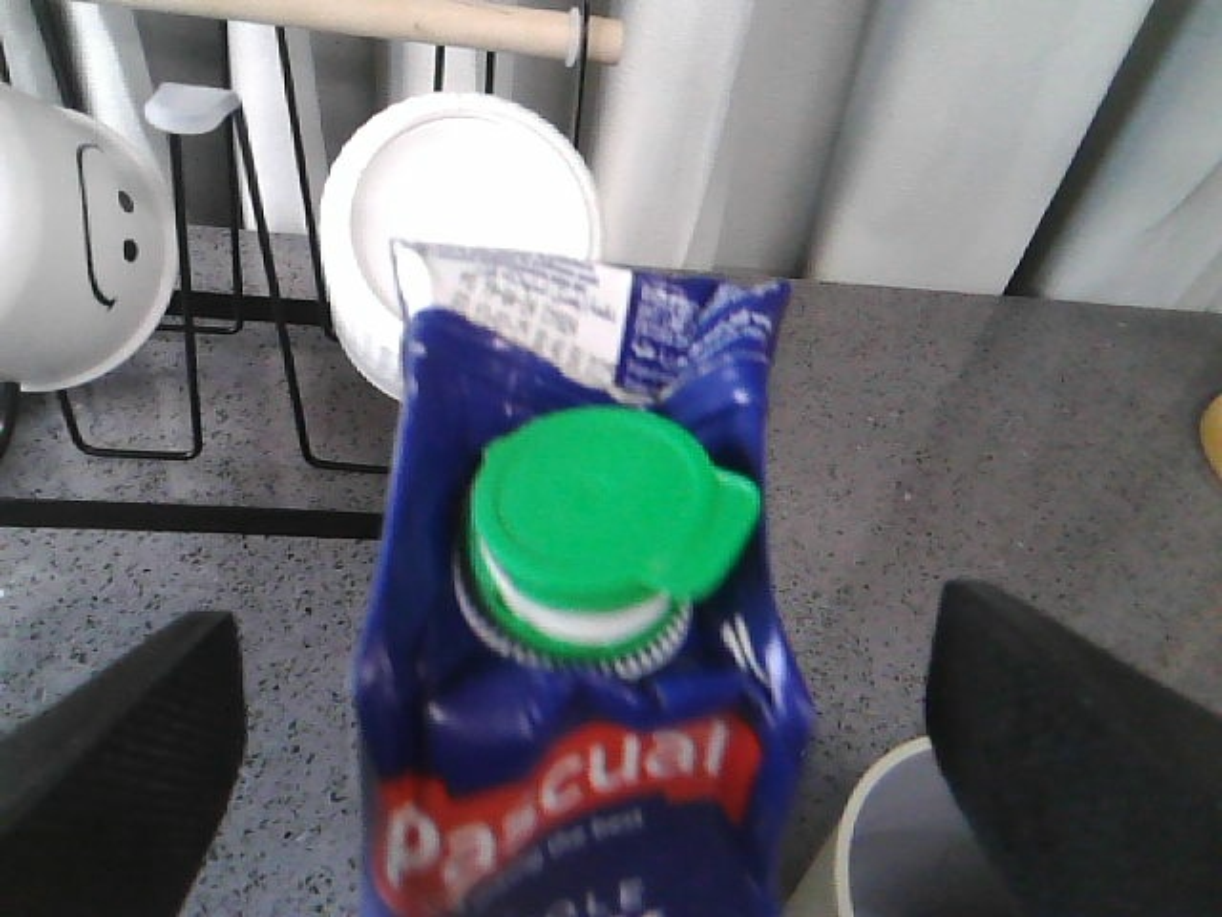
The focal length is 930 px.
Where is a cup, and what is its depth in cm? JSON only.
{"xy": [86, 211], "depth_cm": 26.1}
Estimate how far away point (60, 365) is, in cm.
28.5
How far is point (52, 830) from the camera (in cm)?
6.7
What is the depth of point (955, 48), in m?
0.449
